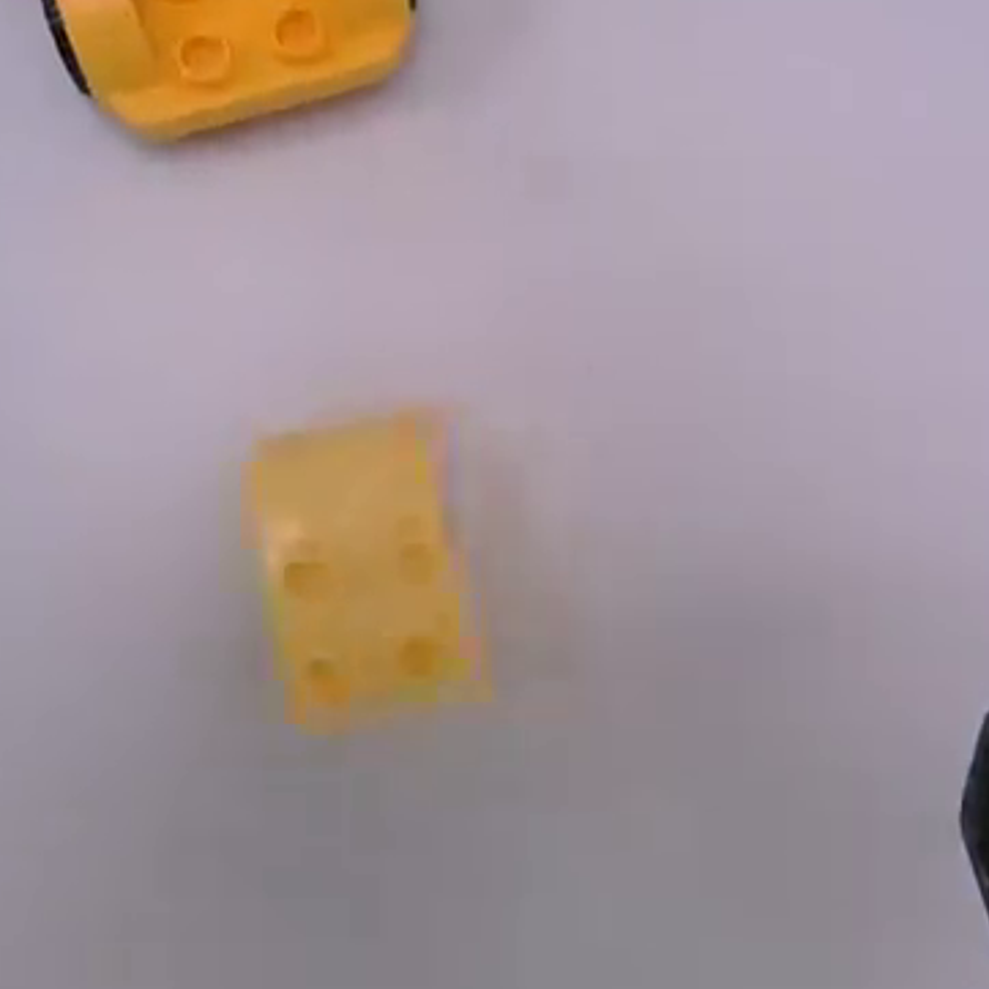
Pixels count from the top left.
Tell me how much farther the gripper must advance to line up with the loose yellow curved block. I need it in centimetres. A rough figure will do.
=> 7
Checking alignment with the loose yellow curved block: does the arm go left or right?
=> left
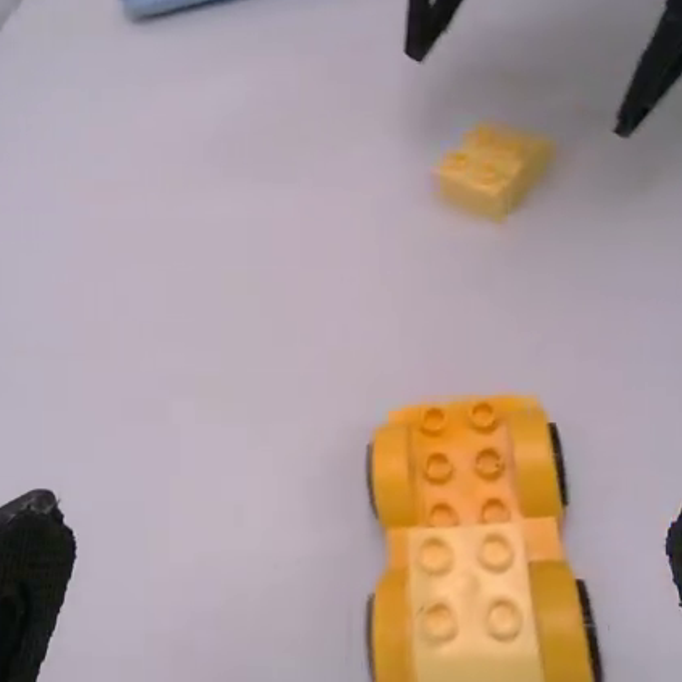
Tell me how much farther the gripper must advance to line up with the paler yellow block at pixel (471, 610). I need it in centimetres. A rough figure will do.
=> 4
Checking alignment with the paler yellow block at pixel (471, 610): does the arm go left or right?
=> right
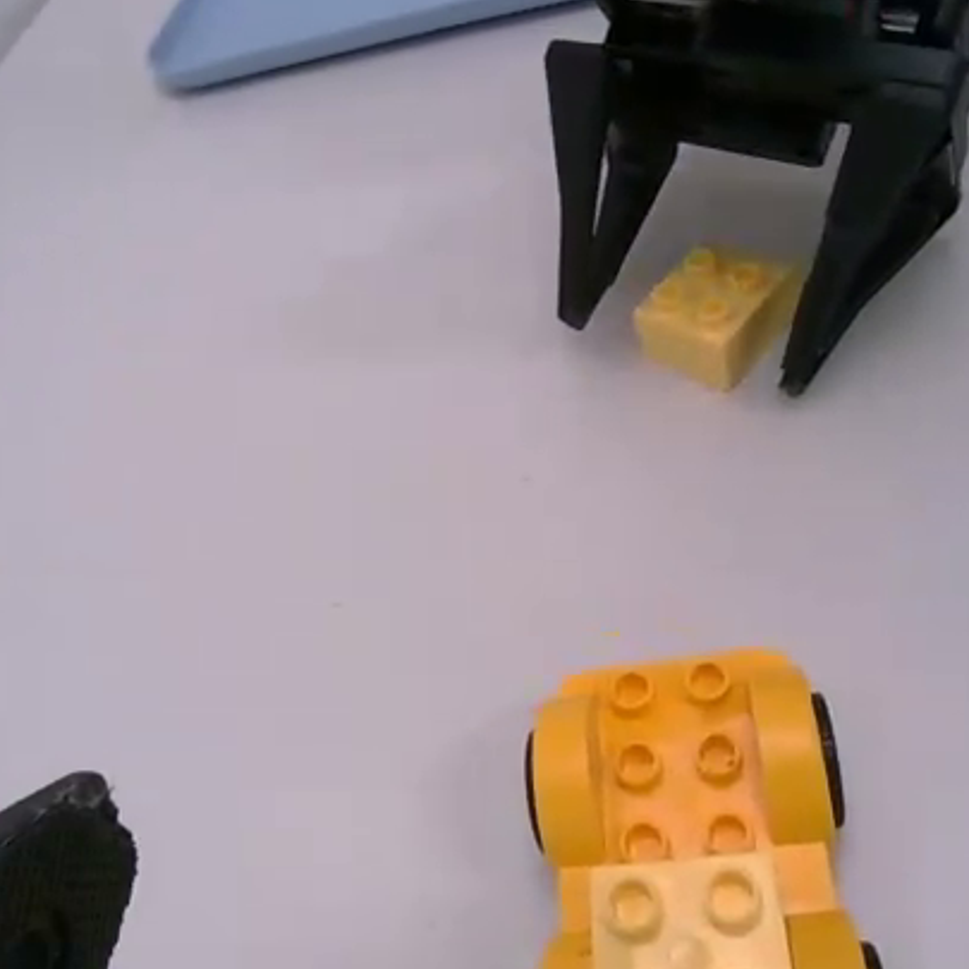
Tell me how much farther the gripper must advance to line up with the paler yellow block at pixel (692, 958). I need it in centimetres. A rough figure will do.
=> 3
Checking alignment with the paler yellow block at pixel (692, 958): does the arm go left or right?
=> right
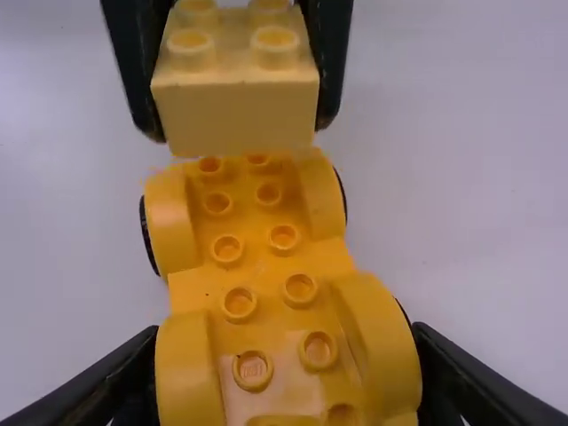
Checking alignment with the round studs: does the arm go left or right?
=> left
